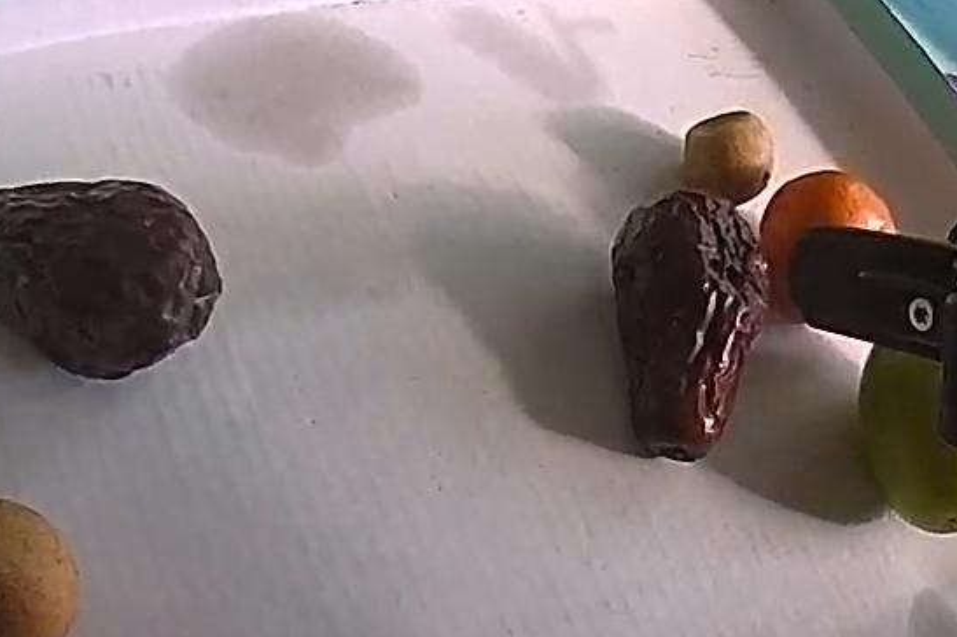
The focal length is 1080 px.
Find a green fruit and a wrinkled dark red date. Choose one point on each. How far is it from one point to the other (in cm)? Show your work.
Green fruit: pixel (940, 487), depth ~ 19.9 cm
Wrinkled dark red date: pixel (688, 251), depth ~ 20.4 cm
Gap across the image ~ 7.2 cm
Depth gap = 20.4 - 19.9 = 0.5 cm
Distance = sqrt(gap across the image**2 + depth gap**2) = sqrt(7.2**2 + 0.5**2) = 7.2 cm
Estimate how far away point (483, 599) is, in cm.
19.4
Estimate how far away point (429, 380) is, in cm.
21.3
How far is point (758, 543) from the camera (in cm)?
21.1
